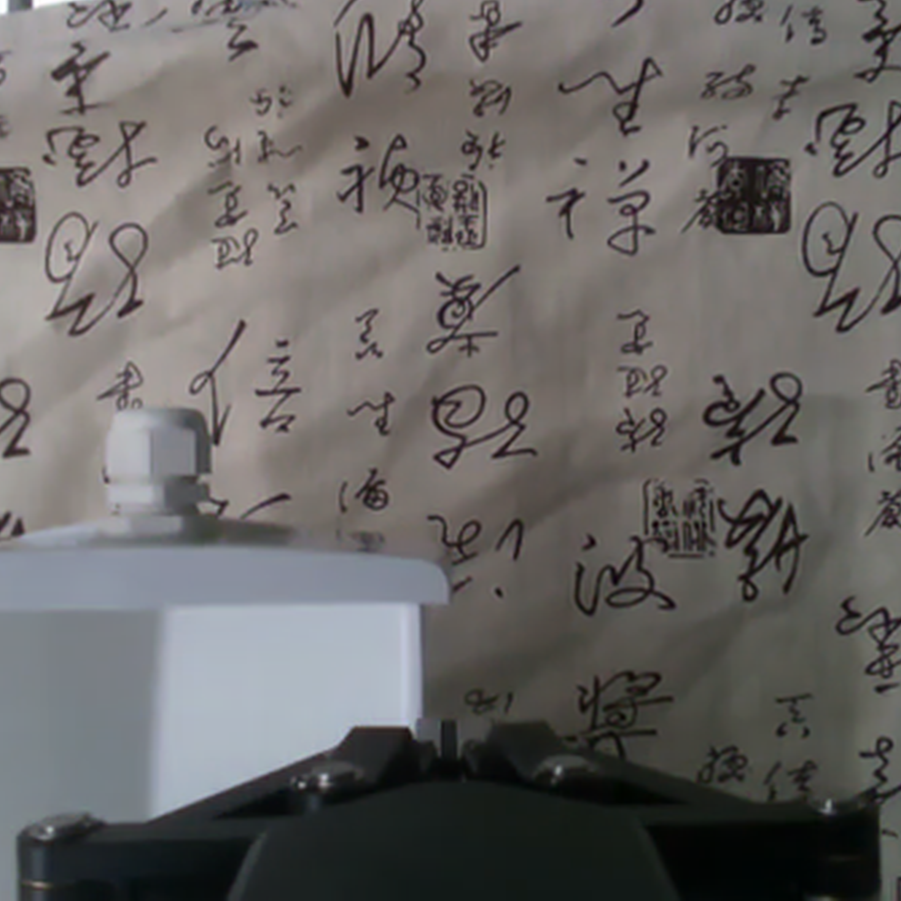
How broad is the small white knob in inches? It measures about 1.0 inches.
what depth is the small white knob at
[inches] The camera is 12.5 inches from the small white knob.
